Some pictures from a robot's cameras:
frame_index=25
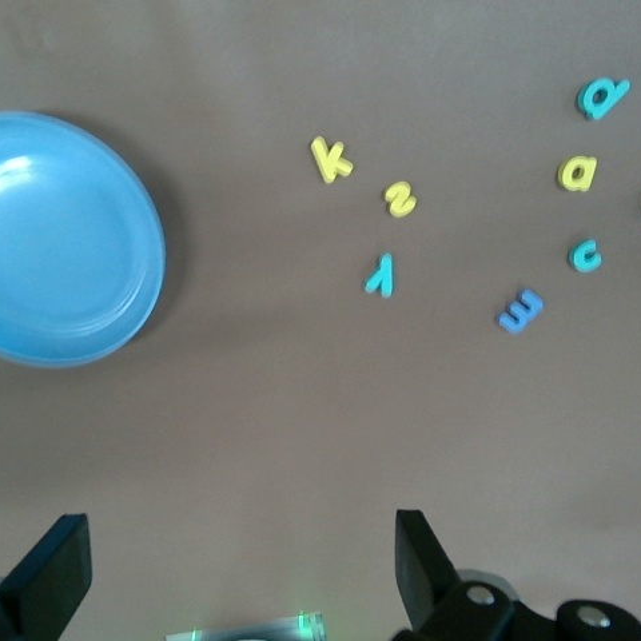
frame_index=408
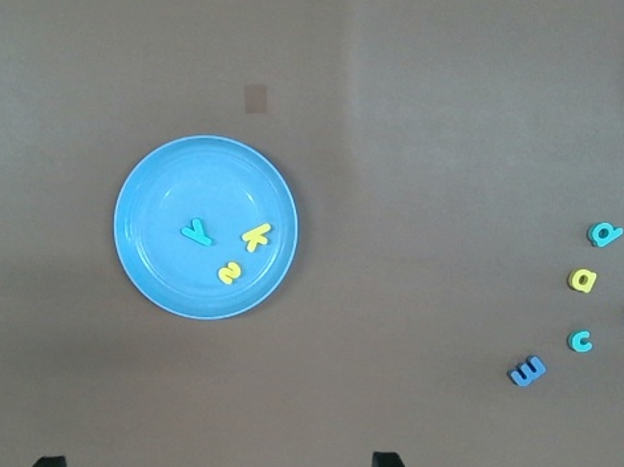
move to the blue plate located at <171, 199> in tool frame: left 81 mm, up 104 mm, forward 410 mm
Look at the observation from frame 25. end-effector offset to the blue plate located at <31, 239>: left 186 mm, up 109 mm, forward 255 mm
